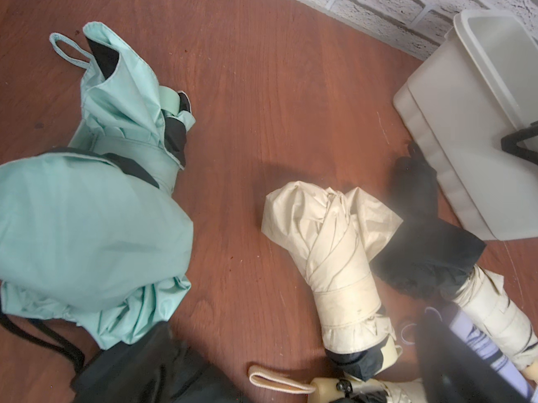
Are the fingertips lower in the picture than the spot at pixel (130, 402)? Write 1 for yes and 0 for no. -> 0
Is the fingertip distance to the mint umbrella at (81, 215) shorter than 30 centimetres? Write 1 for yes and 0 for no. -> 1
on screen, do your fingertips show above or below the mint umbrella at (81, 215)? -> below
